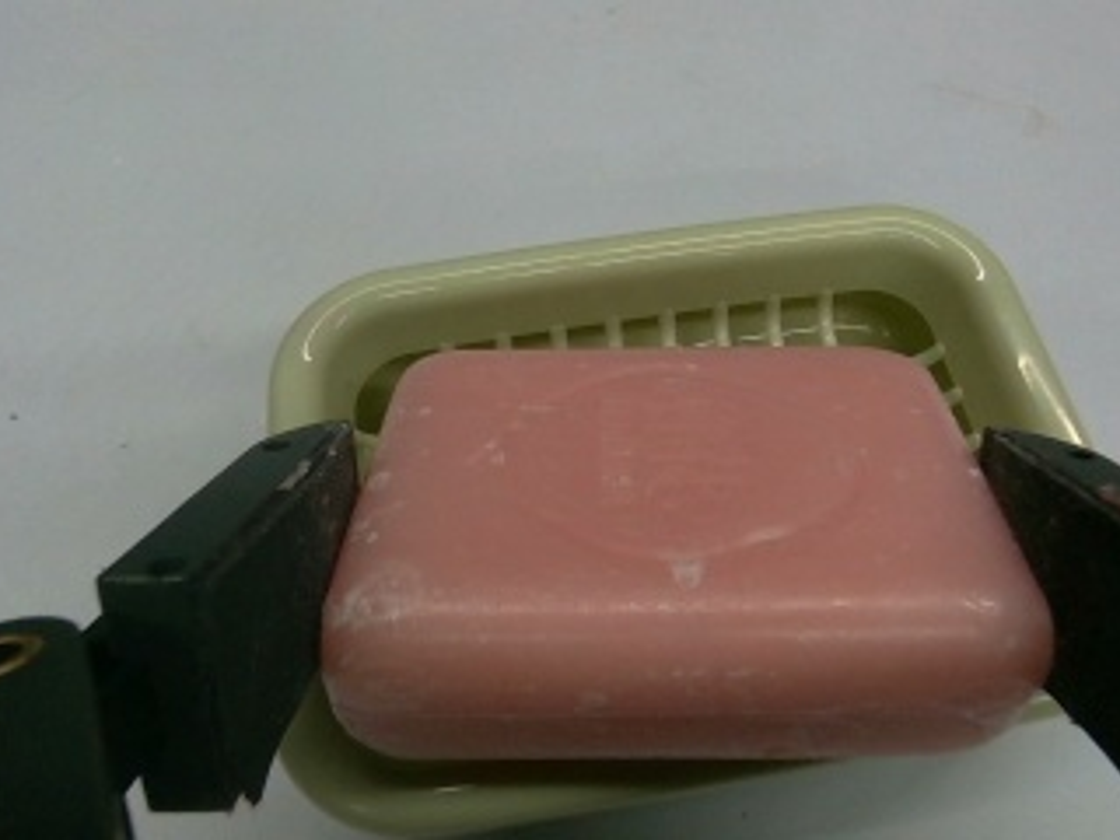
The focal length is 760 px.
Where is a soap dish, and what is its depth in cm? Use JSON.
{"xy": [848, 278], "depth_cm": 13.5}
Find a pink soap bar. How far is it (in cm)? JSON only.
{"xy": [684, 565], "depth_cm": 7.4}
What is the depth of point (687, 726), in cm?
7.1
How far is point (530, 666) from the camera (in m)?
0.070
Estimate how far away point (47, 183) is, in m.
0.174
